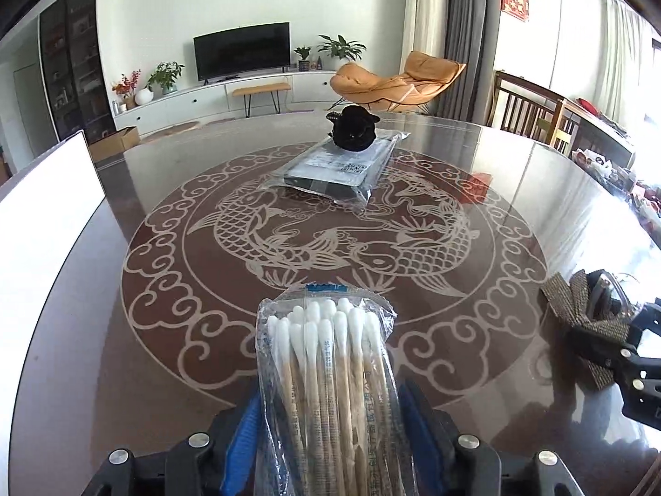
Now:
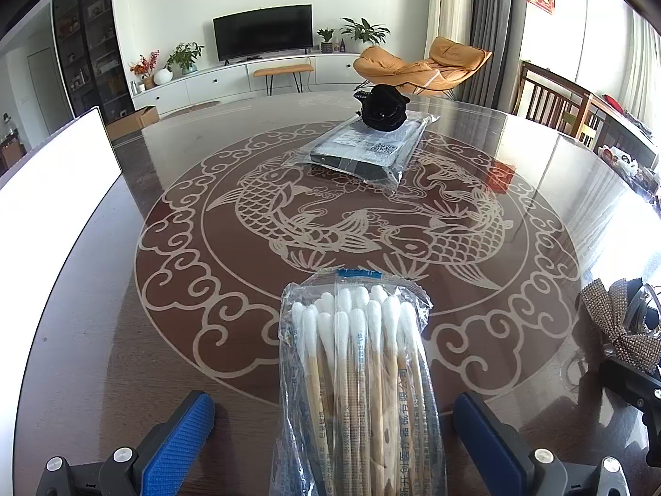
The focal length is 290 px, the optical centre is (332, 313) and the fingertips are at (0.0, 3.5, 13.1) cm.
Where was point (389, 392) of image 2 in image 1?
[356, 393]
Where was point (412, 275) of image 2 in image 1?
[378, 288]
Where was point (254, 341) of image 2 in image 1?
[233, 354]
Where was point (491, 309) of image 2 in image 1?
[457, 315]
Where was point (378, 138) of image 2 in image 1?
[348, 159]
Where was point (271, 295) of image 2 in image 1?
[248, 312]
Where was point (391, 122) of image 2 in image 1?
[361, 142]
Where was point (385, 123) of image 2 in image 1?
[355, 144]
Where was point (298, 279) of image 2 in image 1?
[272, 295]
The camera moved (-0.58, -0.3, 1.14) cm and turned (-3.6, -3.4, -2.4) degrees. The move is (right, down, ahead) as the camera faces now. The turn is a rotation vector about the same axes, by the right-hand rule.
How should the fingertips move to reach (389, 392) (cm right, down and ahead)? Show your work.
Match in image 1: (356, 393)
Lens distortion: too large to triangulate
Depth: about 8.4 cm
Right of the camera = (x - centre x) * depth / focal length = (389 - 332) * 8.4 / 290 = 1.7 cm
Down from the camera = (y - centre y) * depth / focal length = (392 - 313) * 8.4 / 290 = 2.3 cm
Offset = (right, down, depth) - fingertips = (1.7, 2.3, 8.4) - (0.0, 3.5, 13.1) = (1.7, -1.2, -4.7) cm
If I closed now, would that point be between the fingertips? no
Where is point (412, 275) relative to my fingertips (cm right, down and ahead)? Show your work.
Match in image 1: (378, 288)
Lens distortion: too large to triangulate
Depth: about 16.1 cm
Right of the camera: about 4.6 cm
Down from the camera: about -2.2 cm
Offset = (right, down, depth) - fingertips = (4.6, -2.2, 16.1) - (0.0, 3.5, 13.1) = (4.6, -5.7, 3.0) cm
If I closed now, would that point be between the fingertips? no
